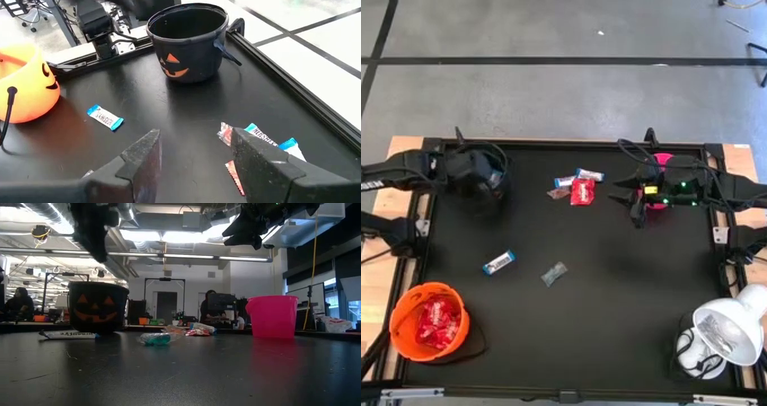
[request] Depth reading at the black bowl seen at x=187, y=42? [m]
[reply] 0.398
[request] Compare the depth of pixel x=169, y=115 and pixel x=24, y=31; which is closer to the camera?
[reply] pixel x=169, y=115
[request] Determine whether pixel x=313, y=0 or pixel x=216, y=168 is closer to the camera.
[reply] pixel x=216, y=168
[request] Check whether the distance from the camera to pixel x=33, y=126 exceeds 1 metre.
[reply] nope
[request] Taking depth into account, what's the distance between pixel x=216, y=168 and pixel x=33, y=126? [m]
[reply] 0.429
